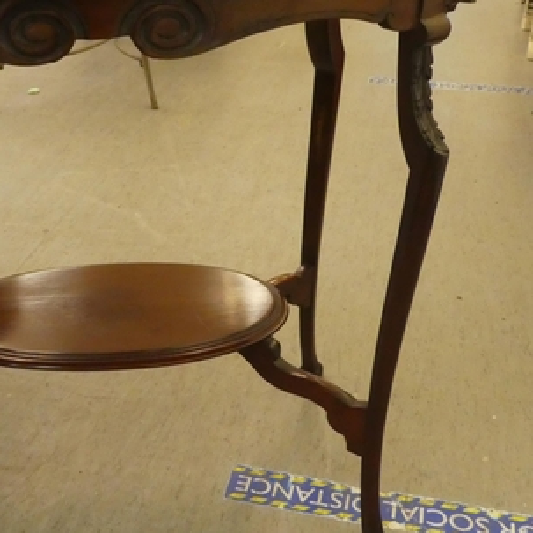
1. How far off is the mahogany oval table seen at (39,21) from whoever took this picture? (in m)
Approx. 1.44 metres.
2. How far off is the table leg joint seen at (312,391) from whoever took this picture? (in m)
Approx. 1.76 metres.
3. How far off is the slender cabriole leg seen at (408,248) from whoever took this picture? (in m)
Approx. 1.62 metres.
